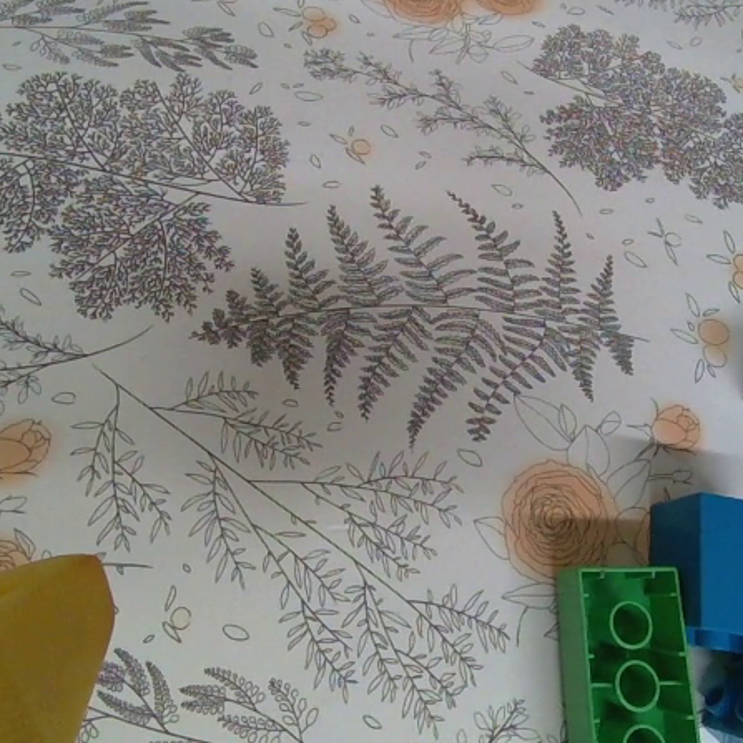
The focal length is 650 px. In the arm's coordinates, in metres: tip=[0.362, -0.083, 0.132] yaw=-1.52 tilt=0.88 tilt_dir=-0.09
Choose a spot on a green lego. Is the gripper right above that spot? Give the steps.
Green lego: pixel (630, 660)
Going straight down, the gripper lands at: (366, 609)
Gap right in the image ≈ 0.075 m
Gap up in the image ≈ -0.015 m
Image right, in the arm's axes = (cos(yaw), sin(yaw)) = (cos(-1.52), sin(-1.52)) = (0.051, -0.999)
Image up, in the arm's axes = (-sin(yaw), cos(yaw)) = (0.999, 0.051)
Move = gap right × image right + gap up × image up = 0.075 × (0.051, -0.999) + (-0.015) × (0.999, 0.051) = (-0.011, -0.076) m
Target = tip + move = (0.362, -0.083) + (-0.011, -0.076) = (0.351, -0.159) m
Length of the move = √((-0.011)² + (-0.076)²) = 0.077 m
Lined up (within 0.02 m)? 0.077 ≥ 0.02, so no
